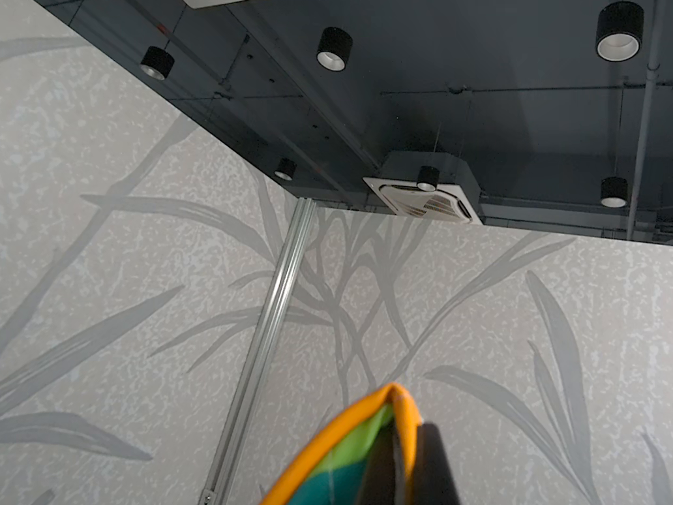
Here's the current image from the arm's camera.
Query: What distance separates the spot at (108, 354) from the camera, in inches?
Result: 27.1 in
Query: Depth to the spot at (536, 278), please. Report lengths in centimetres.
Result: 68.6 cm
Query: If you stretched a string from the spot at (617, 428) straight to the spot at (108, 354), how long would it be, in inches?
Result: 28.0 in
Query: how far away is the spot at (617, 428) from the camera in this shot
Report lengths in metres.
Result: 0.583 m
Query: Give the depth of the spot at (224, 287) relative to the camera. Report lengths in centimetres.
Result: 83.3 cm
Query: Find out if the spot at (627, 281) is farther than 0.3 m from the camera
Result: yep
